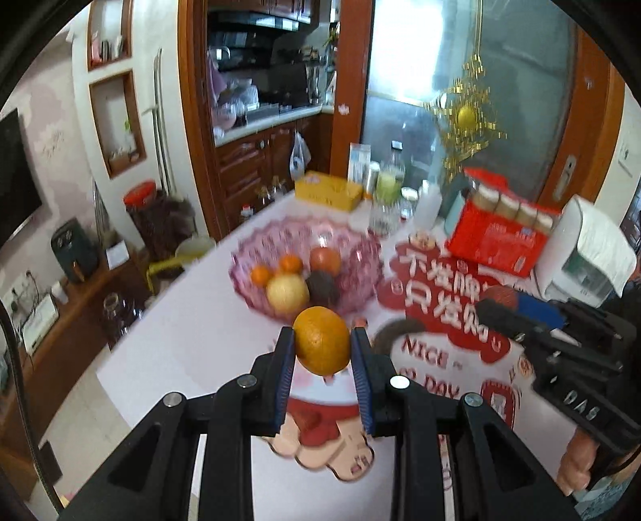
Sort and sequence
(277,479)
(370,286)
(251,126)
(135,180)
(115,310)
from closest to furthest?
(277,479) < (370,286) < (115,310) < (135,180) < (251,126)

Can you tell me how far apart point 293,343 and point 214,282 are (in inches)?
16.72

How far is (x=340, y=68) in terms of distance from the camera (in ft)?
1.875

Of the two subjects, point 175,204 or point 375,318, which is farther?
point 175,204

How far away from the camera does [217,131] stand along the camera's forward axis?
1131 mm

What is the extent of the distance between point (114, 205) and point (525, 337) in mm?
1703

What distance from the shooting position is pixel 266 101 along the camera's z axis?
5.687 ft

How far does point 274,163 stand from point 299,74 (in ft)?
3.044

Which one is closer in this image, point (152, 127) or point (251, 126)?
point (152, 127)

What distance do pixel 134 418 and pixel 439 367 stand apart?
527 mm

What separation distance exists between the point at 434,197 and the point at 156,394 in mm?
746

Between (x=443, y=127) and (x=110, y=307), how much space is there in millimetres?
1465

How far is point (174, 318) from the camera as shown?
40.5 centimetres

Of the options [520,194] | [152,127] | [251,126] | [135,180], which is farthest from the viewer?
[251,126]

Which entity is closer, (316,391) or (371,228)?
(316,391)

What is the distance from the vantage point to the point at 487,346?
0.392m

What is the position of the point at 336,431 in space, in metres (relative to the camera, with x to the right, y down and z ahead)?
(0.023, 0.240, 0.290)

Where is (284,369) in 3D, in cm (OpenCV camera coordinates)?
(-1.3, 3.9, 8.2)

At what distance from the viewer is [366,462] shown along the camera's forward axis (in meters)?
0.254

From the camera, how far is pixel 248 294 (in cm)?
39.2

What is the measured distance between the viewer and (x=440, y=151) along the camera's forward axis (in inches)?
24.79

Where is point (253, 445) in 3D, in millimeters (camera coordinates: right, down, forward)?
(-93, 255, 266)

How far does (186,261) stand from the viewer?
130.2cm
